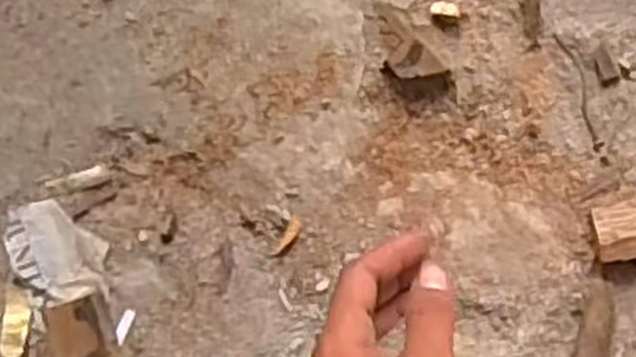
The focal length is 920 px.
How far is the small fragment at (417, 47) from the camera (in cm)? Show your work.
Opposite edges: (382, 64), (450, 64)
Real size ≈ 4.0 cm
Size in the image = 450 - 382 = 68 px
Distance from the camera = focal length * real size / size in the image = 920 * 4.0 / 68 = 54.1 cm
